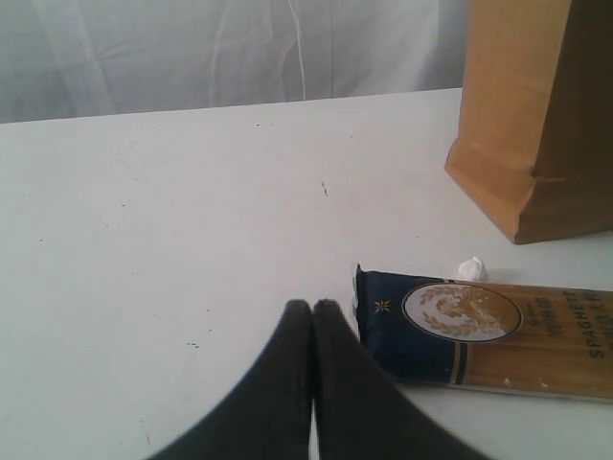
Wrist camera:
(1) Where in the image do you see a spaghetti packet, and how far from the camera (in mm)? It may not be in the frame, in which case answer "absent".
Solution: (479, 335), 291 mm
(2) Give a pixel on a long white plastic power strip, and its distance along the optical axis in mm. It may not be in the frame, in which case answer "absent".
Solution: absent
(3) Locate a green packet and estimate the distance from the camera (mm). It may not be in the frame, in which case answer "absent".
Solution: absent
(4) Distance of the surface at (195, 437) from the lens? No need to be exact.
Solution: approx. 64 mm
